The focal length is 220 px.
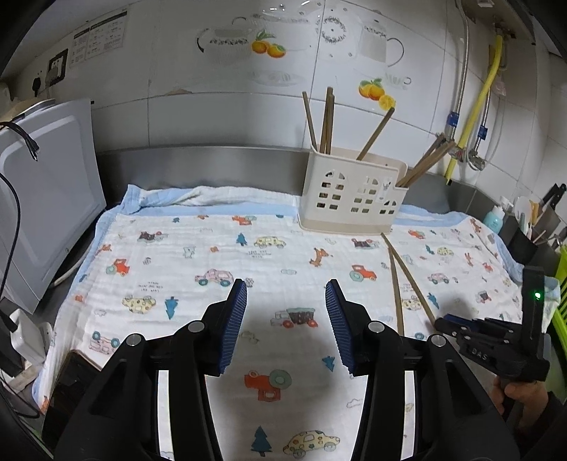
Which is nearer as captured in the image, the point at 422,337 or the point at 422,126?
the point at 422,337

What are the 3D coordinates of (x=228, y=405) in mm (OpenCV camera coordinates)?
(-53, 162, 147)

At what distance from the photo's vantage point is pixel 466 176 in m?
0.529

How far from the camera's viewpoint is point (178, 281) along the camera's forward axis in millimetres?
258

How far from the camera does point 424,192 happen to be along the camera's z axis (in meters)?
0.514

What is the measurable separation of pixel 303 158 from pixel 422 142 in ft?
1.085

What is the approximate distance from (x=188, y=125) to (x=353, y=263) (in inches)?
15.84

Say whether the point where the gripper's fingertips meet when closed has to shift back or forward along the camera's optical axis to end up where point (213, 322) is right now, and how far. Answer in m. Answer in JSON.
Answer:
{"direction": "back", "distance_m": 0.049}

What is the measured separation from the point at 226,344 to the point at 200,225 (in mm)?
316

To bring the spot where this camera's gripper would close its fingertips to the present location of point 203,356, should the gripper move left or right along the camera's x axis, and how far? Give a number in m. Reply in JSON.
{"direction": "left", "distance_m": 0.030}

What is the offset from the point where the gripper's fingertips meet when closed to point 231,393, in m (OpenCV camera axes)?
(-0.051, 0.119, 0.027)

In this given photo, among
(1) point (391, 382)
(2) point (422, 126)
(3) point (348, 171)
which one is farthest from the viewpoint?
(2) point (422, 126)

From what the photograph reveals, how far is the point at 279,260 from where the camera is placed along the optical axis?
319mm

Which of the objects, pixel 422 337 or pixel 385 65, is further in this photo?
pixel 385 65

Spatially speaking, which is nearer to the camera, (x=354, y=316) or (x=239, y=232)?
(x=354, y=316)

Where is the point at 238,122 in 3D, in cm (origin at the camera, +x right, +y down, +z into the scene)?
(-9.3, -20.9, 38.7)

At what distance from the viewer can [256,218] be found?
40.0 cm

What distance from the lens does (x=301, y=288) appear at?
28.1cm

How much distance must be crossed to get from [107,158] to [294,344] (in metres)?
0.503

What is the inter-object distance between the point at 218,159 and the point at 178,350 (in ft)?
1.284

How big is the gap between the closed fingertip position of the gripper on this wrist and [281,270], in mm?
175

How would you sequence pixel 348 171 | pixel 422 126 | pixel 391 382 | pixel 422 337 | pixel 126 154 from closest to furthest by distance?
pixel 391 382, pixel 422 337, pixel 348 171, pixel 126 154, pixel 422 126

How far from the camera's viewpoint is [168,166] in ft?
1.262

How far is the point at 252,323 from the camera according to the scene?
229 mm

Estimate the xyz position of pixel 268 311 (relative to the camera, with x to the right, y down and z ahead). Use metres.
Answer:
(-0.021, 0.097, 0.246)

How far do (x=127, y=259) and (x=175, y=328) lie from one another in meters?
0.151

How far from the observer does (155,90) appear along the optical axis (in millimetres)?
310
